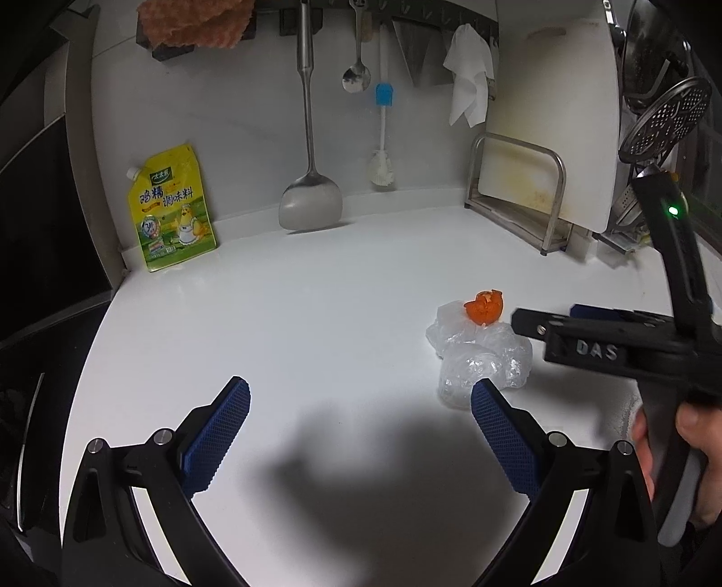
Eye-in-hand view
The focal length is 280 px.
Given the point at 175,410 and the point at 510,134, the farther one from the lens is the point at 510,134.
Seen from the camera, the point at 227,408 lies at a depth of 8.8cm.
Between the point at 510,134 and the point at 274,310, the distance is 48.3cm.
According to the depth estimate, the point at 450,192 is 51.1cm from the camera.
